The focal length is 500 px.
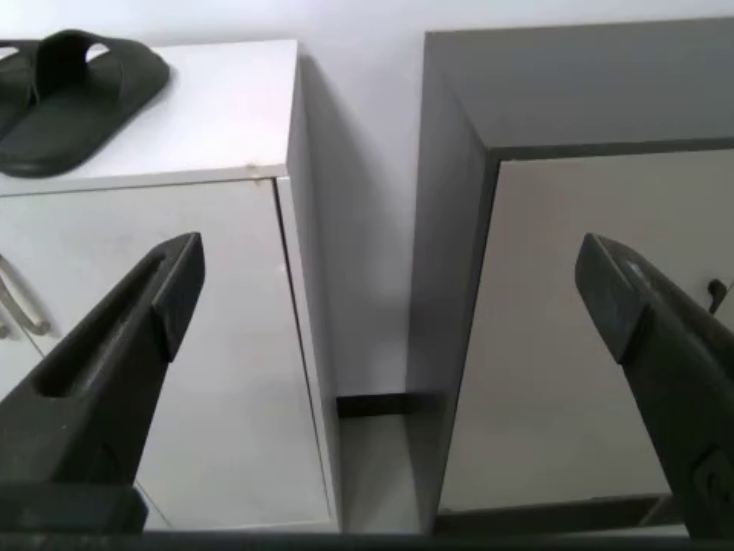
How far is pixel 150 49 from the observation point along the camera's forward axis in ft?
1.785

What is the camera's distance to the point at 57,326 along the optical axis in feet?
1.525

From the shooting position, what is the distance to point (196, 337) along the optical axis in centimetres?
50.1

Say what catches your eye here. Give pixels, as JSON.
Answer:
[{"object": "cabinet", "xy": [228, 337]}, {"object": "black slippers", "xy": [26, 100]}]

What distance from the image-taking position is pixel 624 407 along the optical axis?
0.656m

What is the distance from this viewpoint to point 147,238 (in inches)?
16.36
